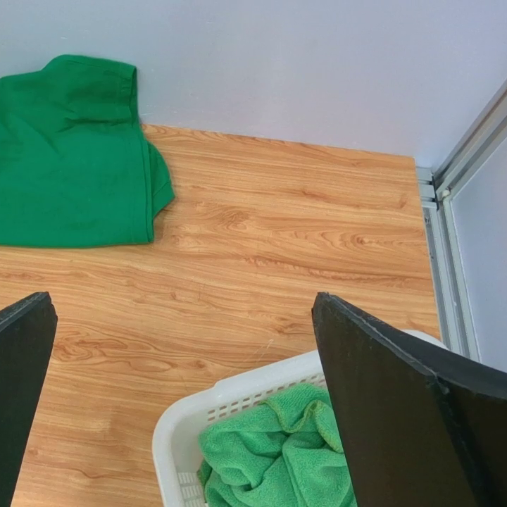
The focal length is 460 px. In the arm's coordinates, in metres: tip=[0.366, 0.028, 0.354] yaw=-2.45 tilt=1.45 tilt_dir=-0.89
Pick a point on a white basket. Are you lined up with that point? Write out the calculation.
White basket: pixel (215, 403)
Spot straight below the gripper: (175, 439)
Gap right in the image ≈ 0.032 m
Gap up in the image ≈ 0.026 m
Image right, in the arm's axes = (cos(yaw), sin(yaw)) = (cos(-2.45), sin(-2.45)) = (-0.770, -0.638)
Image up, in the arm's axes = (-sin(yaw), cos(yaw)) = (0.638, -0.770)
Move = gap right × image right + gap up × image up = 0.032 × (-0.770, -0.638) + 0.026 × (0.638, -0.770) = (-0.008, -0.040) m
Target = tip + move = (0.366, 0.028) + (-0.008, -0.040) = (0.358, -0.012) m
Distance to move = √((-0.008)² + (-0.040)²) = 0.041 m
Lined up (within 0.02 m)? 0.041 ≥ 0.02, so no
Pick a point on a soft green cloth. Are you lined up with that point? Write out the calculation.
Soft green cloth: pixel (274, 465)
Spot straight below the gripper: (175, 439)
Gap right in the image ≈ 0.081 m
Gap up in the image ≈ -0.015 m
Image right, in the arm's axes = (cos(yaw), sin(yaw)) = (cos(-2.45), sin(-2.45)) = (-0.770, -0.638)
Image up, in the arm's axes = (-sin(yaw), cos(yaw)) = (0.638, -0.770)
Move = gap right × image right + gap up × image up = 0.081 × (-0.770, -0.638) + (-0.015) × (0.638, -0.770) = (-0.072, -0.040) m
Target = tip + move = (0.366, 0.028) + (-0.072, -0.040) = (0.294, -0.012) m
Distance to move = √((-0.072)² + (-0.040)²) = 0.082 m
Lined up (within 0.02 m)? 0.082 ≥ 0.02, so no
